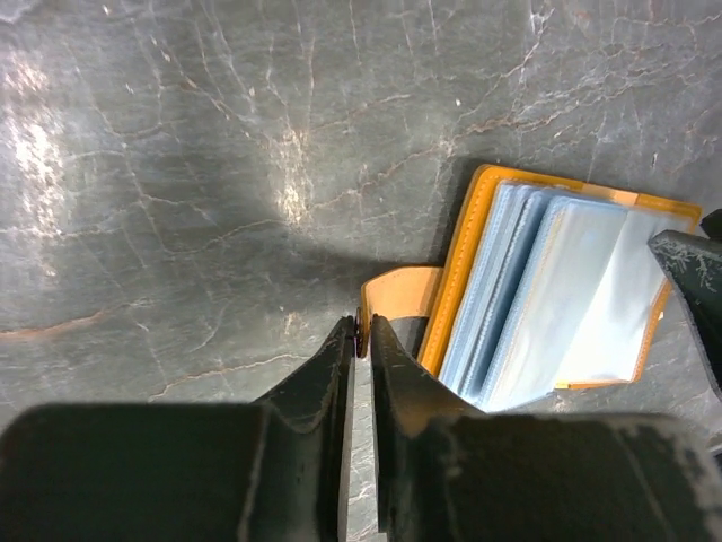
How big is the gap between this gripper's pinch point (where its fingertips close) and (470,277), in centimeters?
4.8

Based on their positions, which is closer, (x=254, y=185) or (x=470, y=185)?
(x=254, y=185)

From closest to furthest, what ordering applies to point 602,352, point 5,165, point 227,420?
point 227,420
point 5,165
point 602,352

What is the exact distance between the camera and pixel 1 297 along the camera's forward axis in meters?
0.12

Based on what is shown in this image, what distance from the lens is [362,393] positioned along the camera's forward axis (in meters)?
0.18

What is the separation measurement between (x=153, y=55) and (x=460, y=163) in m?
0.10

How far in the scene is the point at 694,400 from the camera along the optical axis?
1.079ft

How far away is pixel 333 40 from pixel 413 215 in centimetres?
6.3

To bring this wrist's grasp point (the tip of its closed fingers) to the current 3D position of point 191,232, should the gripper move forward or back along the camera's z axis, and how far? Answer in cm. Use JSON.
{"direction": "back", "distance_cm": 2.0}

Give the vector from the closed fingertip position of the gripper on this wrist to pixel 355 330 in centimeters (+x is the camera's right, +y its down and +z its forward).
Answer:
(-0.2, 0.1, 1.0)

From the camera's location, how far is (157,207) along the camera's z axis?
123 millimetres

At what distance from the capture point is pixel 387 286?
165 mm

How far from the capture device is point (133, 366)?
0.452ft

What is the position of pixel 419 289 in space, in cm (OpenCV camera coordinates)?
(2.0, 0.7, 17.1)

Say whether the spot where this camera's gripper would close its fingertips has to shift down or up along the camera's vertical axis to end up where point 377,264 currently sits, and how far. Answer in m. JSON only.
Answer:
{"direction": "up", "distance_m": 0.022}

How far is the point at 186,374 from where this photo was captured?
147 mm

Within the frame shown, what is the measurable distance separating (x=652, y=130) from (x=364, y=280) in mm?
148

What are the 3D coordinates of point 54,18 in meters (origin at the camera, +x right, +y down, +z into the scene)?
(-0.071, -0.057, 0.099)

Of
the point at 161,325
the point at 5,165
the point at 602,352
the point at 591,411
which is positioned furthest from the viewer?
the point at 591,411

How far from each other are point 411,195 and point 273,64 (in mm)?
62

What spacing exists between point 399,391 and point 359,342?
7.8 centimetres

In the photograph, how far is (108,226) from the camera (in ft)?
0.39

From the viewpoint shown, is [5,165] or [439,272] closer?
[5,165]

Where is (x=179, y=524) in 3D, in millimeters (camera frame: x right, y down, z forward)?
(-12, 17, 29)

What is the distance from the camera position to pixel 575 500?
0.097 ft
